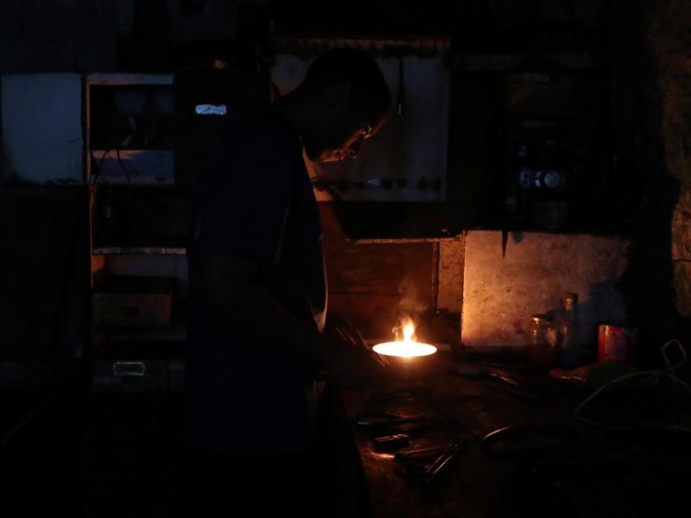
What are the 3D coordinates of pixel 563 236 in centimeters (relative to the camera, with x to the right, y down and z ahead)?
(83, -8, 260)

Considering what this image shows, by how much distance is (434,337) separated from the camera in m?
2.72

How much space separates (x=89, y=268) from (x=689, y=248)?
236 cm

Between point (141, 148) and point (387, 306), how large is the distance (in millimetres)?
1274

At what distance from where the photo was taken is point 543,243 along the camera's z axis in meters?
2.61

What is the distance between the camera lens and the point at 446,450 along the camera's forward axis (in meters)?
1.55

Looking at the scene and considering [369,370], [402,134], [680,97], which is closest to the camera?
[369,370]

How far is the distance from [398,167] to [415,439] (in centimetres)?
144

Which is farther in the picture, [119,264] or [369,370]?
[119,264]

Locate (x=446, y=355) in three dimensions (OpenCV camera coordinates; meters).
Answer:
(0.39, 0.37, 2.60)

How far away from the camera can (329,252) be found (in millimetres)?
2967

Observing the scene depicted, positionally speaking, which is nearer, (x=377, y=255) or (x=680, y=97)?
(x=680, y=97)

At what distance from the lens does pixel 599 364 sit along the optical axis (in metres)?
2.13

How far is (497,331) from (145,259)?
66.1 inches

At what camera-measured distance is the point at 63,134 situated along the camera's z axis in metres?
3.11

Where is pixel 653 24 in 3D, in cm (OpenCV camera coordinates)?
(115, -87, 255)

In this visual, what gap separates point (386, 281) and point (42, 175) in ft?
5.39

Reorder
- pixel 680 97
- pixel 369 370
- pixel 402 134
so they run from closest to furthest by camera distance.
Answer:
1. pixel 369 370
2. pixel 680 97
3. pixel 402 134

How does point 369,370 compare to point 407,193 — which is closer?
point 369,370

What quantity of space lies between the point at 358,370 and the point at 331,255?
4.74 ft

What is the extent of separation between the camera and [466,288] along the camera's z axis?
260 cm

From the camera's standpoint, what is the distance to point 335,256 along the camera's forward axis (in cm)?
297

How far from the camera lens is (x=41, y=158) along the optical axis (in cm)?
312
